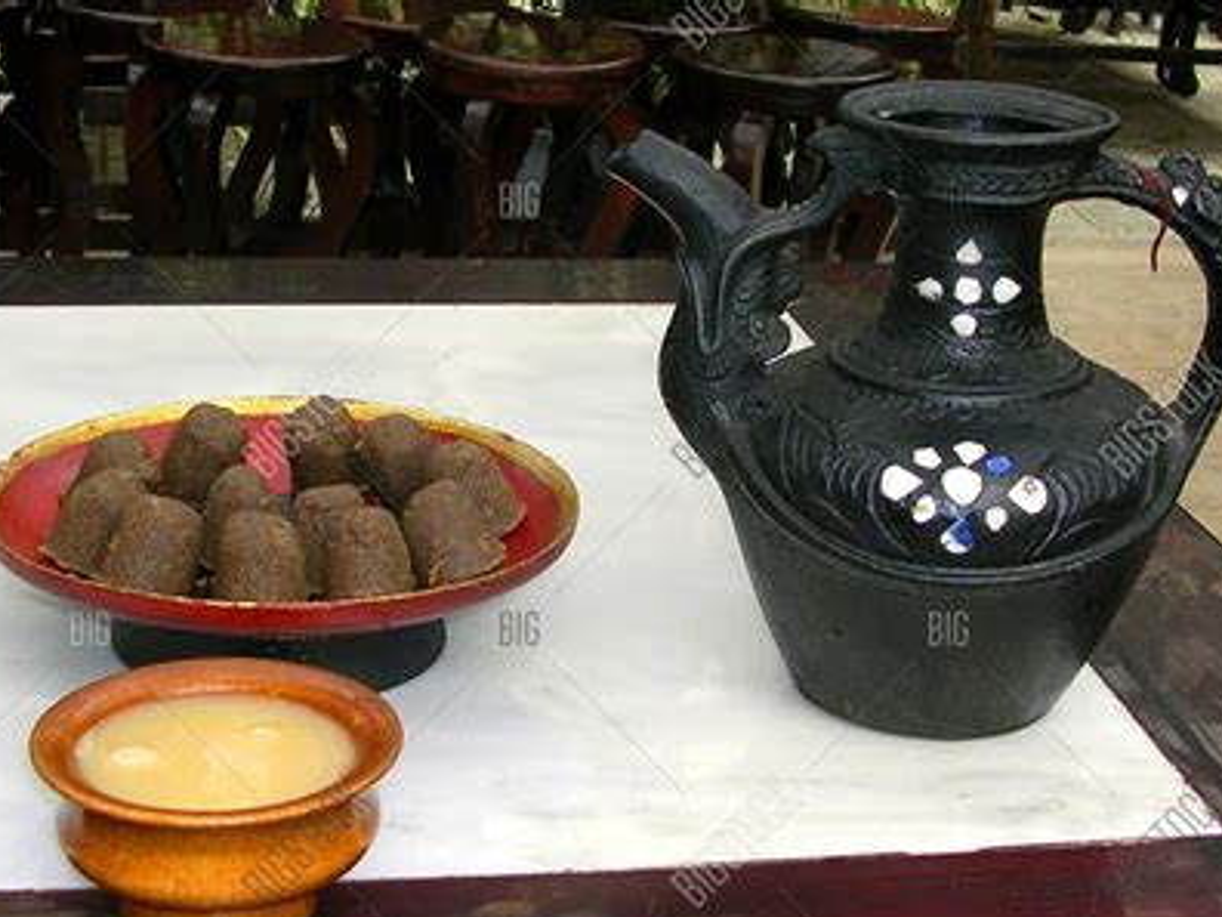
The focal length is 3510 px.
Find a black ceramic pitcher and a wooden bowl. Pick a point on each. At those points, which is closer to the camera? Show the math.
Black ceramic pitcher: at (939, 406), depth ~ 126.5 cm
Wooden bowl: at (229, 844), depth ~ 113.5 cm
Compare the depths: 113.5 < 126.5
Answer: wooden bowl
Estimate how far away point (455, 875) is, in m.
1.225
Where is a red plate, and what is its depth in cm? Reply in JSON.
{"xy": [66, 449], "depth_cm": 141.5}
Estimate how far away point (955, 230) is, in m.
1.266
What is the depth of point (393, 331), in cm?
176.4
